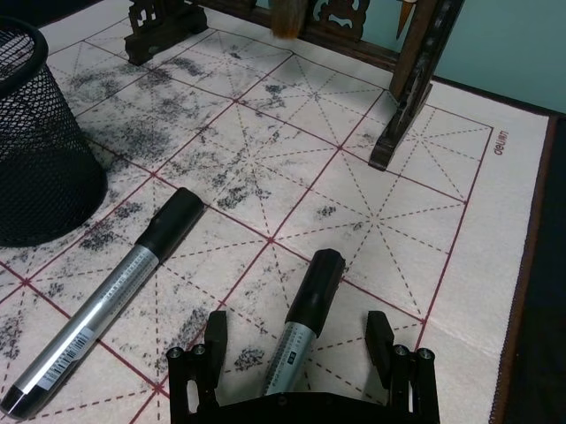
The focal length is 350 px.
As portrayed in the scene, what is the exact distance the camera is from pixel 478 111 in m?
0.310

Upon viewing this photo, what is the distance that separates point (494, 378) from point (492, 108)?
0.243 meters

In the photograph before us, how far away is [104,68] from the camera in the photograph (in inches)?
12.92

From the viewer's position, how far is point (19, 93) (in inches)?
6.14

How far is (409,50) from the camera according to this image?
231 mm

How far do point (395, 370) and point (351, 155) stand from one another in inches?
6.77

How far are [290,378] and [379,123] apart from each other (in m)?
0.218

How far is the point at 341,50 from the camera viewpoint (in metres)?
0.262

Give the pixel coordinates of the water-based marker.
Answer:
[305,305]

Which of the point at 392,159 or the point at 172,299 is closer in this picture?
the point at 172,299

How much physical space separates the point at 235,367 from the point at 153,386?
4.0 centimetres

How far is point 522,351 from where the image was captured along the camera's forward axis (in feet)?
0.591

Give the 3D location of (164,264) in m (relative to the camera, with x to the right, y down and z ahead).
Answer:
(-0.069, 0.031, 0.205)

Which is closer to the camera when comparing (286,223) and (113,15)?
(286,223)

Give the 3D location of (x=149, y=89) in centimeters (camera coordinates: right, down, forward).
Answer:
(-11.7, -11.0, 31.0)

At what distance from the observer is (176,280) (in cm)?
20.0

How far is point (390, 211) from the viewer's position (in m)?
0.235

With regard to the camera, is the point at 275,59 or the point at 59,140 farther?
the point at 275,59
